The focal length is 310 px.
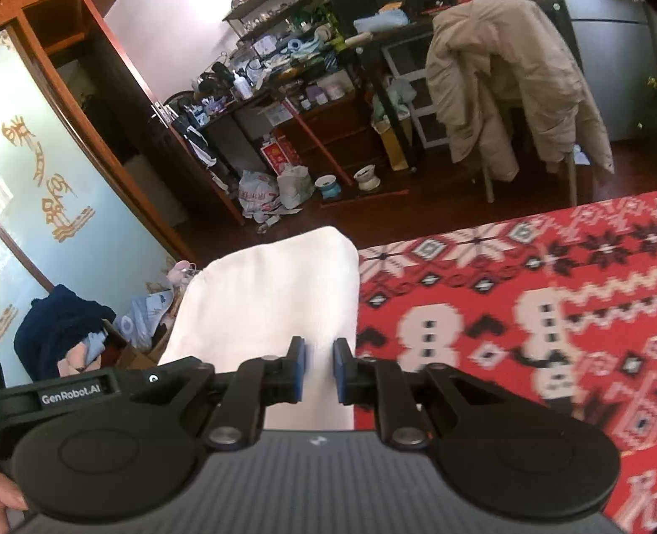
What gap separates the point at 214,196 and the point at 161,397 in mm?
2117

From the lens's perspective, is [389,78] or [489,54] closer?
[489,54]

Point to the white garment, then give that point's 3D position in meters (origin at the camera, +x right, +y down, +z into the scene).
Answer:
[280,295], at (-0.028, 0.016, 0.178)

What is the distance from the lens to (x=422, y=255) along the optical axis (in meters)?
0.40

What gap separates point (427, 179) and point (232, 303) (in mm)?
1455

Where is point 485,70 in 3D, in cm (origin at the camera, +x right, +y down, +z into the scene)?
(45.8, -56.5, 68.3)

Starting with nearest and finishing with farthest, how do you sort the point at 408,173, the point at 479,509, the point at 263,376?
the point at 479,509, the point at 263,376, the point at 408,173

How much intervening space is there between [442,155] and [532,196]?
64.1cm

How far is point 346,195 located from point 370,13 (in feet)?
3.25

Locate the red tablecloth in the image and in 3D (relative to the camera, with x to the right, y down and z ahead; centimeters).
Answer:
(519,308), at (20.2, 4.3, 28.3)

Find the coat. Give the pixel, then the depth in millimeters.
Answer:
(510, 85), 694 millimeters

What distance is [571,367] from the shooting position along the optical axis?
21.0 cm

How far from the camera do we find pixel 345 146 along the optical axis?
1.61m

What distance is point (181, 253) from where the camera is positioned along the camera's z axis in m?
1.67

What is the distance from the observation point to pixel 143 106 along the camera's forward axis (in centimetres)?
153.2

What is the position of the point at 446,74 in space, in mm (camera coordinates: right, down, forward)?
(352, -564, 741)

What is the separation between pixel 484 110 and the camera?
801 millimetres

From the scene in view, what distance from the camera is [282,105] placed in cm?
154.7

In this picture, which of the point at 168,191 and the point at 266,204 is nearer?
the point at 266,204

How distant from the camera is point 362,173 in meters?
1.63
